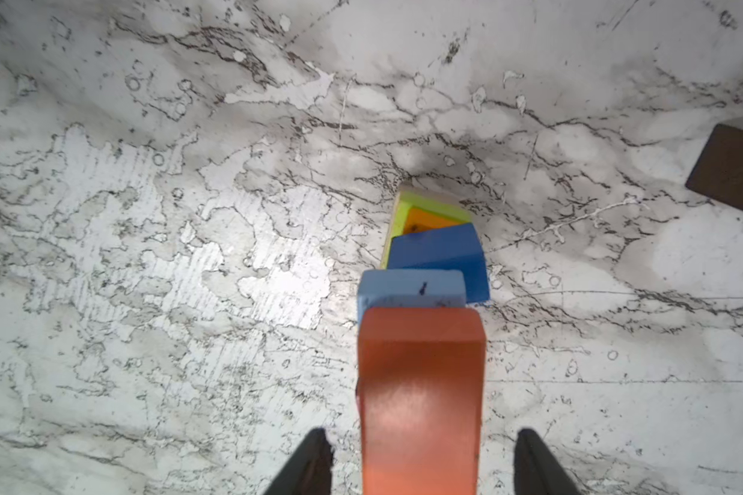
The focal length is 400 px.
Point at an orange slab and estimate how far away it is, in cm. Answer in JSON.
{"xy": [419, 346], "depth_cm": 9.2}
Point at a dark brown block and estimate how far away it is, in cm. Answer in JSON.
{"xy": [739, 161], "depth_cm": 17.4}
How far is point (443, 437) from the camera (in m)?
0.098
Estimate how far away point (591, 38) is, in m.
0.170
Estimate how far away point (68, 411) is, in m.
0.222
